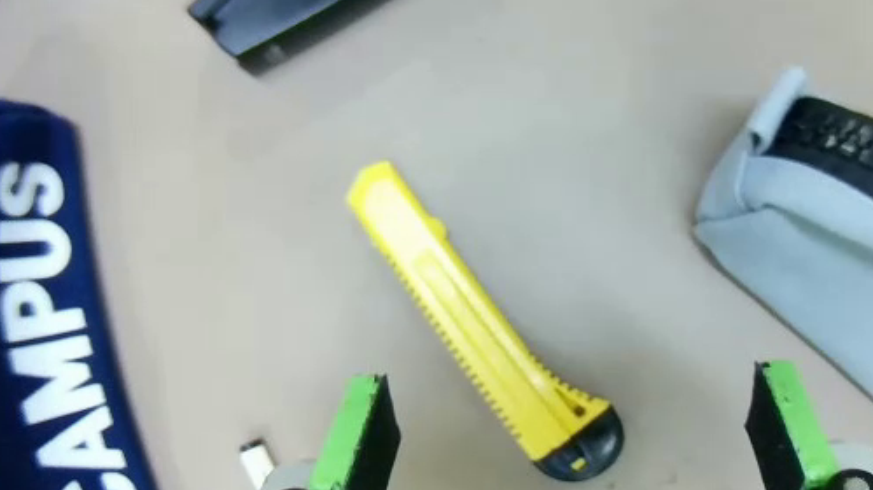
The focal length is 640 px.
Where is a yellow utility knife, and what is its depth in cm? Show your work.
Position in the image: (565, 429)
Edges: (350, 191), (604, 468)
Span in pixels = √((604 − 350)² + (468 − 191)²) = 376 px
Physical span ≈ 14.6 cm
Distance = focal length × physical span / span in pixels = 640 × 14.6 / 376 = 24.9 cm
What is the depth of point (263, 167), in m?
0.242
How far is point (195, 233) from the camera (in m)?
0.236
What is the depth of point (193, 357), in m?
0.231
